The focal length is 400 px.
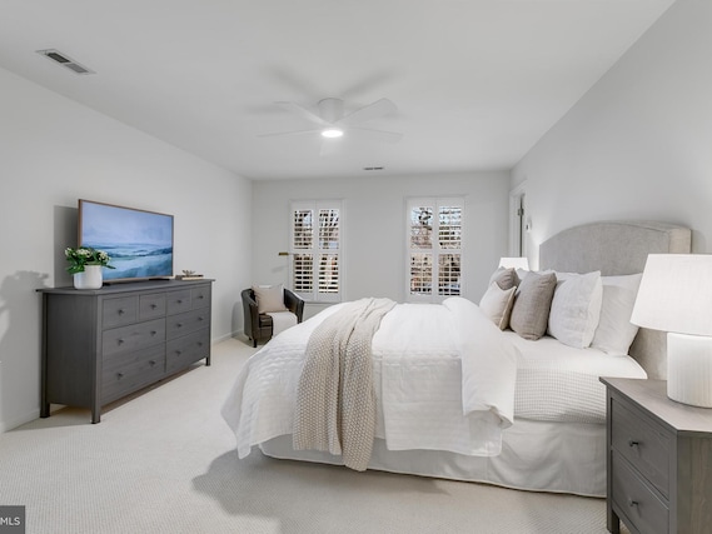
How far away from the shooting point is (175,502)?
1.95 metres

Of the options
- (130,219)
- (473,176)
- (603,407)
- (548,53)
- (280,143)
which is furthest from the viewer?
(473,176)

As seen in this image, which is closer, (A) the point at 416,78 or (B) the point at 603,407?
(B) the point at 603,407

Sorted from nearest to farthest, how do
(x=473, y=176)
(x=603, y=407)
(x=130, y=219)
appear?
1. (x=603, y=407)
2. (x=130, y=219)
3. (x=473, y=176)

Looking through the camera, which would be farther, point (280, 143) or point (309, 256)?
point (309, 256)

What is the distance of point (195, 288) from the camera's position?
4176 millimetres

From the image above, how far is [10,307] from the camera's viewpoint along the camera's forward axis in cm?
273

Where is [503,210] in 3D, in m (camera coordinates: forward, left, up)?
(5.91, -2.14, 0.82)

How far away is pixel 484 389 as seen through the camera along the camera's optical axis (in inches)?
74.7

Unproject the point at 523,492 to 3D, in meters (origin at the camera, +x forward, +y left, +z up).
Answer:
(2.12, -0.87, -1.18)

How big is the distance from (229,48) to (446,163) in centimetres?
360

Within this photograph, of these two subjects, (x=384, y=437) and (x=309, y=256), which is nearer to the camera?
(x=384, y=437)

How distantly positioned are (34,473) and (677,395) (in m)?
3.13

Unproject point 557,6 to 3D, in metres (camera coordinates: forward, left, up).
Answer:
(2.08, -1.03, 1.33)

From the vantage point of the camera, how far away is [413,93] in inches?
123

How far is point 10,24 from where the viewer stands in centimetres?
214

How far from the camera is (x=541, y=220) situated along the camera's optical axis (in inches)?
169

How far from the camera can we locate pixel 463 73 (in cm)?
281

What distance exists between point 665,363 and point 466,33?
204 cm

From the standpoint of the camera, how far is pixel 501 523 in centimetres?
187

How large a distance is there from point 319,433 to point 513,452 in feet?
3.34

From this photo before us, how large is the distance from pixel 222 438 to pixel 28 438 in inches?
51.3

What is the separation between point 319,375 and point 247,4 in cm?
198
